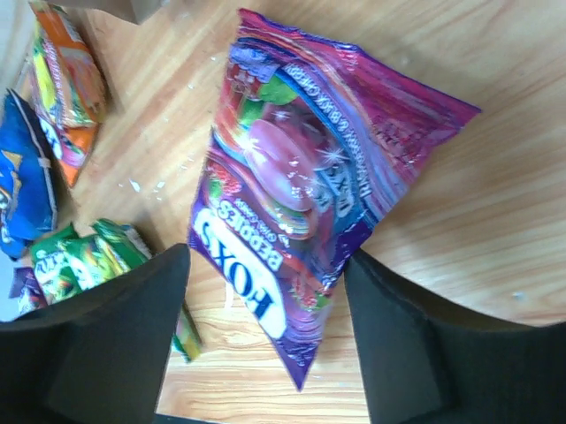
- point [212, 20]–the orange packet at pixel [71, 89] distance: 16 cm.
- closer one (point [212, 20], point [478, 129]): Point [478, 129].
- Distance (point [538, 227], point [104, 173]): 35 cm.
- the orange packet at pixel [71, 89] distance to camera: 29 cm.
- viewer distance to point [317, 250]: 15 cm.
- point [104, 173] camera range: 35 cm.
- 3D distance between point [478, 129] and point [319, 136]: 6 cm.
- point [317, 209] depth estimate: 14 cm.
